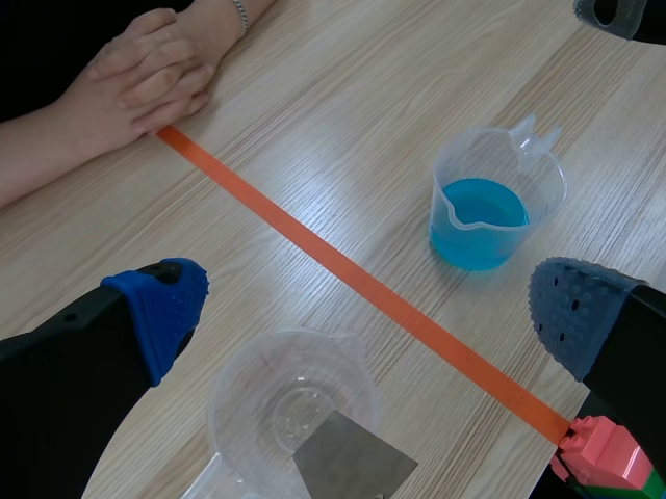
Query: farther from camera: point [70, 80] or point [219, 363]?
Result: point [70, 80]
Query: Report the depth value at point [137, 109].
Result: roughly 16.4 inches
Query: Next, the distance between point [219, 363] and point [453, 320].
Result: roughly 7.5 inches
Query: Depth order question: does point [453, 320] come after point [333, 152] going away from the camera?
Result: no
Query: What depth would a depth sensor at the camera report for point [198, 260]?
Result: roughly 14.6 inches
